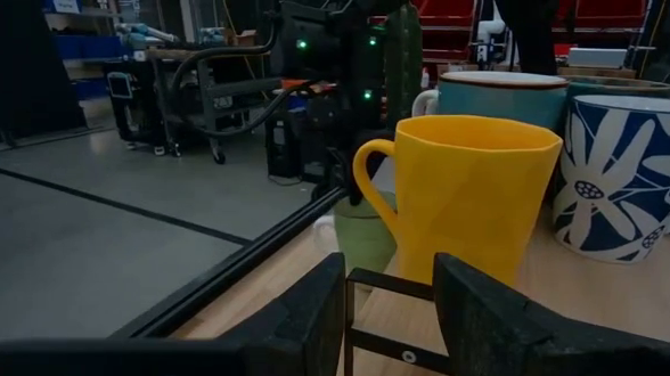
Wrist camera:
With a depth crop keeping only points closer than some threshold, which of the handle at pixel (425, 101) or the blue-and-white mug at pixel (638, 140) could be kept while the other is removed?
The blue-and-white mug
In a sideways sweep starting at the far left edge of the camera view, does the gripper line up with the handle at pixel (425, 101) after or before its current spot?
After
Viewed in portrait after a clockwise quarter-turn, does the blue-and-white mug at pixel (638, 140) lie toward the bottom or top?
Bottom
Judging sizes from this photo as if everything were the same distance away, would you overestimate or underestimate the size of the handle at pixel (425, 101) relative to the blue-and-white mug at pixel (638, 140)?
Underestimate
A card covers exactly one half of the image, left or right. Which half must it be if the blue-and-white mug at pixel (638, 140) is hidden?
Right
